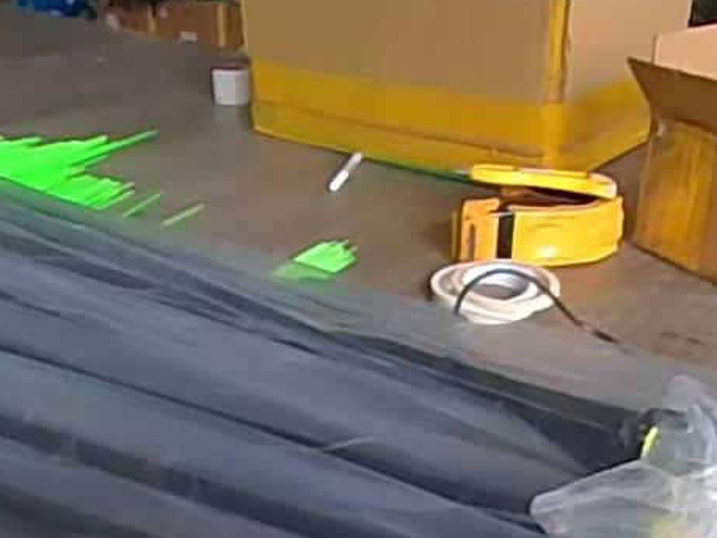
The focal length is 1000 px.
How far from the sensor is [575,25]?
102.3 centimetres

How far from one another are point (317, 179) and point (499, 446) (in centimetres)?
74.6

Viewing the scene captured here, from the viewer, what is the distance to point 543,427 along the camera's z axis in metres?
0.44

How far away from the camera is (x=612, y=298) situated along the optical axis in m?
0.87

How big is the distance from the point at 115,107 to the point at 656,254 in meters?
0.84

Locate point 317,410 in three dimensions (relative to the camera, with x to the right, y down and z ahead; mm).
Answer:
(-21, 73, 511)

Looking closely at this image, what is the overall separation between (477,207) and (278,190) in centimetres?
31.0

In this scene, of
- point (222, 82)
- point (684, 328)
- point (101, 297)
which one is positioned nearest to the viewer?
point (101, 297)

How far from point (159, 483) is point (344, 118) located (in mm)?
830

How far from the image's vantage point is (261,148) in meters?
1.29

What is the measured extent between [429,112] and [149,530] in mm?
783

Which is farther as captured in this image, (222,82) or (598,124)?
(222,82)

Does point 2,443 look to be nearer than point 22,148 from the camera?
Yes

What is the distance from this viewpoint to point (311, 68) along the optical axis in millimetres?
1261

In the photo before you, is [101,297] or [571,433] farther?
[101,297]

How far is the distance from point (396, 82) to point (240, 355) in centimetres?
70.0

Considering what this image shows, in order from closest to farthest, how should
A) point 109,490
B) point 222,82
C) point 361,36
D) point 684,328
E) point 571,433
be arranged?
point 571,433, point 109,490, point 684,328, point 361,36, point 222,82

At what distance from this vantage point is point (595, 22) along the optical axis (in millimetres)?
1042

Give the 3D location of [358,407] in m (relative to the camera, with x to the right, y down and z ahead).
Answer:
(0.000, 0.071, 0.509)

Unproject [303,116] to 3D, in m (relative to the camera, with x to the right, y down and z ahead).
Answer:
(-0.071, -0.196, 1.297)

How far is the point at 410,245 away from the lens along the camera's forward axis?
99.5 centimetres

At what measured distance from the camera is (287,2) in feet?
4.05

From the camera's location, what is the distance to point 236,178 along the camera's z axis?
3.872ft
